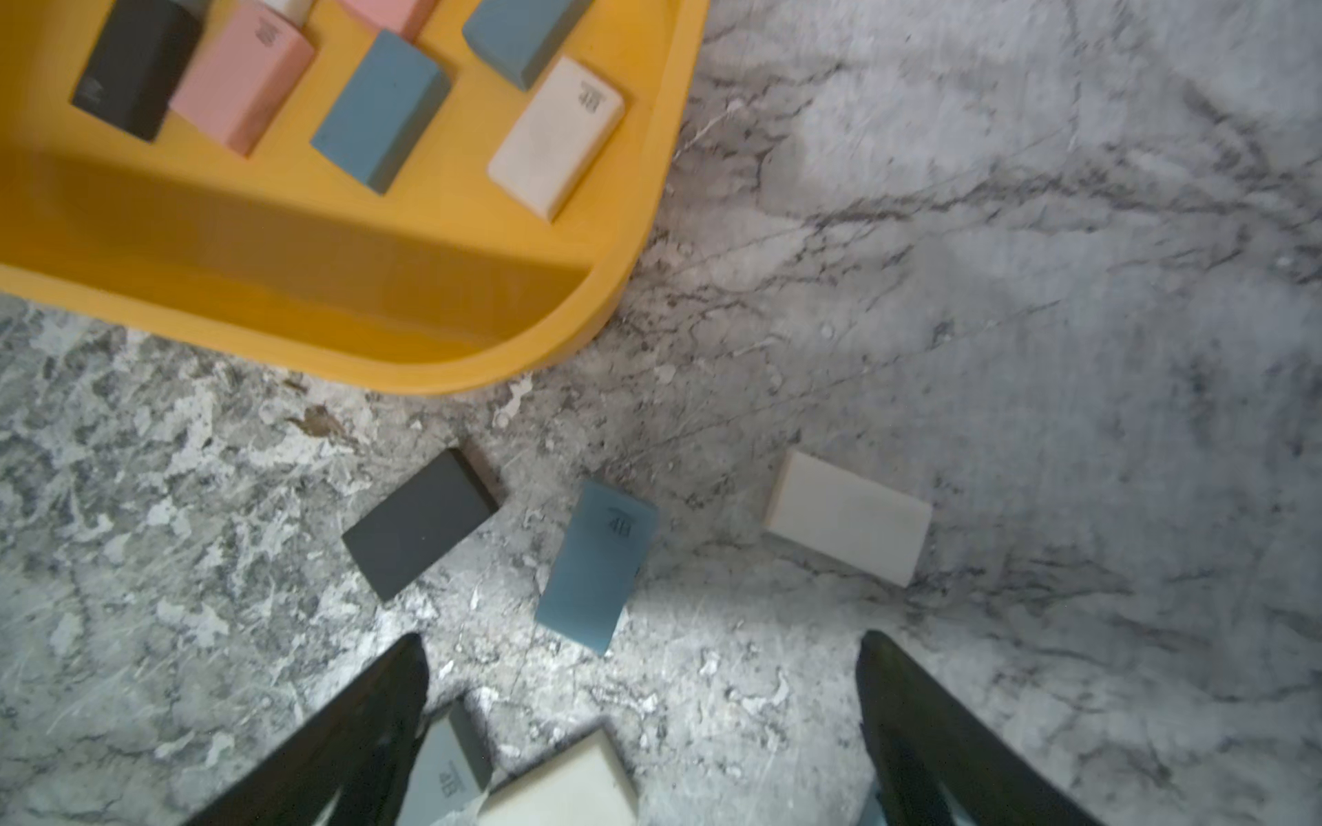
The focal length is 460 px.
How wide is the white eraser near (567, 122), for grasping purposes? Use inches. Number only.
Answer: 1
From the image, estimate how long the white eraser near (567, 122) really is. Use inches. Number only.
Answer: 2
